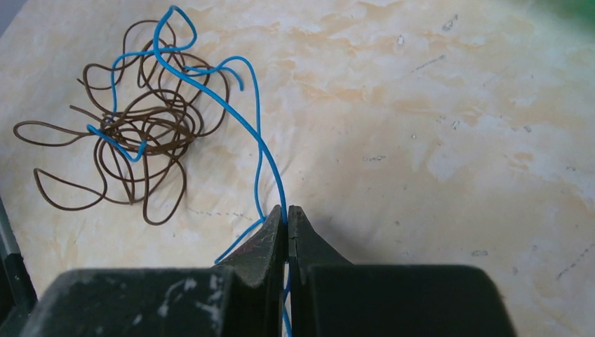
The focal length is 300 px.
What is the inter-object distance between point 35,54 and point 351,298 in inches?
18.39

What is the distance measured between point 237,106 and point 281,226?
11.2 centimetres

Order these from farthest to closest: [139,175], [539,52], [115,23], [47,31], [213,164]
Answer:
[47,31]
[115,23]
[139,175]
[213,164]
[539,52]

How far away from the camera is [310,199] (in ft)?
0.53

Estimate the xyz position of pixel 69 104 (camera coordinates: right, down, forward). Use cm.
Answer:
(-22.0, -6.4, 28.9)

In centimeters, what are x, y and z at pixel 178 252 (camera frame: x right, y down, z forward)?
(-7.4, 5.1, 18.7)

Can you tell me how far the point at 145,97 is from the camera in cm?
24.3

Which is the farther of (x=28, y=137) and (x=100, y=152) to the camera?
(x=28, y=137)

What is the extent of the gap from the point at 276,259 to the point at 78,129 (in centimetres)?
27.4

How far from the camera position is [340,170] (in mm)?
160

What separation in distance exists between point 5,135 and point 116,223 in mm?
227

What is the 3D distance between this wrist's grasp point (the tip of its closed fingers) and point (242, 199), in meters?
0.04

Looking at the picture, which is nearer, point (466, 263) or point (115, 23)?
point (466, 263)

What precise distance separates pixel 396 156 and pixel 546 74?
74 mm

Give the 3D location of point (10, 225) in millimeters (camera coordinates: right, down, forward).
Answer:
(-261, 49, 272)

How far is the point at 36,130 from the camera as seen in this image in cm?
30.0

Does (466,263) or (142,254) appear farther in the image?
(142,254)

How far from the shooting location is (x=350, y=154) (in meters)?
0.16

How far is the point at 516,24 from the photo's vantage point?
0.474 ft

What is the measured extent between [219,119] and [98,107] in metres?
0.13

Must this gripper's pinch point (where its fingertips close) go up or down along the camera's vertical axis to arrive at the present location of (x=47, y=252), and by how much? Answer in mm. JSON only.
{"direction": "down", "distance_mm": 45}

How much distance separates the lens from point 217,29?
23.1cm

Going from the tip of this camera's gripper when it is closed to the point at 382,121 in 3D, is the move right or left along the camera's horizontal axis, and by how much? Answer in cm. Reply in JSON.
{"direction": "right", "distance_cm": 4.8}

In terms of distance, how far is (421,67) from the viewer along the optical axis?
0.16 m

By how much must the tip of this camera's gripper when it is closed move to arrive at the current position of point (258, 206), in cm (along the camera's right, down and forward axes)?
(-1.8, 0.0, 2.3)

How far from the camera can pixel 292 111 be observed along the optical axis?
182mm

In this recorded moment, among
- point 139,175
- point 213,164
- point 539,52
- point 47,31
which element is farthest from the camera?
point 47,31
